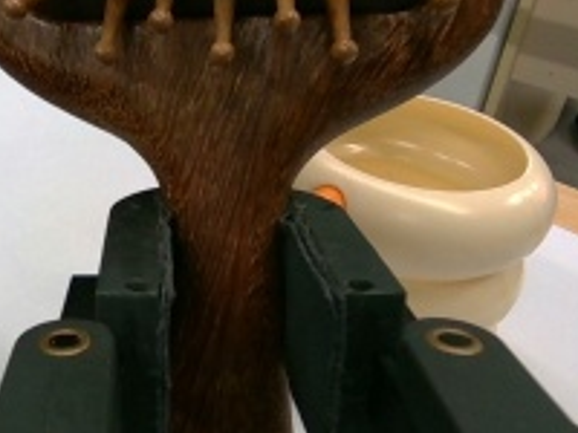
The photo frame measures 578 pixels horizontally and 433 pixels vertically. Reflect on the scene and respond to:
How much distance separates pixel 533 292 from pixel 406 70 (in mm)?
283

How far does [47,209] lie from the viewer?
13.43 inches

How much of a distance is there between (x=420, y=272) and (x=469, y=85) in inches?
53.99

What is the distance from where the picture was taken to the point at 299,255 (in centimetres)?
8.4

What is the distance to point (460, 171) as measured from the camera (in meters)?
0.269

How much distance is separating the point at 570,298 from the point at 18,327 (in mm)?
270

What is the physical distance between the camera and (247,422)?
8.6 cm

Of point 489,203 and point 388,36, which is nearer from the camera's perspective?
point 388,36

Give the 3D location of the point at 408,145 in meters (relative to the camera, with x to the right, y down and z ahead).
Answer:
(0.048, -0.030, 0.277)

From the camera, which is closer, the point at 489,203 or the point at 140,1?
the point at 140,1

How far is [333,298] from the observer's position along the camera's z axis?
7.5cm

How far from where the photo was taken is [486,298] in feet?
0.798

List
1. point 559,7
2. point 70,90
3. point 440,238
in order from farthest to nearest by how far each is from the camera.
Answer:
1. point 559,7
2. point 440,238
3. point 70,90

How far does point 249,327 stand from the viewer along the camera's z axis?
8.8 cm

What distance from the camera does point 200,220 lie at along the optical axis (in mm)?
87

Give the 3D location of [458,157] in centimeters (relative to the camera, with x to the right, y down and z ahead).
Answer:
(6.6, -2.4, 27.0)

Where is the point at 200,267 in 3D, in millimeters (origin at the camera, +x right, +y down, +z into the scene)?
(-12, 7, 87)

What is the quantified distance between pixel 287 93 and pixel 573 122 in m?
2.188

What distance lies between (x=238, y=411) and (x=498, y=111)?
60.44 inches

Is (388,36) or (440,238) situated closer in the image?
(388,36)

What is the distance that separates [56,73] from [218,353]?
0.146 ft

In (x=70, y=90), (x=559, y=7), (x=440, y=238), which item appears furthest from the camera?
(x=559, y=7)

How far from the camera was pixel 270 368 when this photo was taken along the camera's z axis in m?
0.089
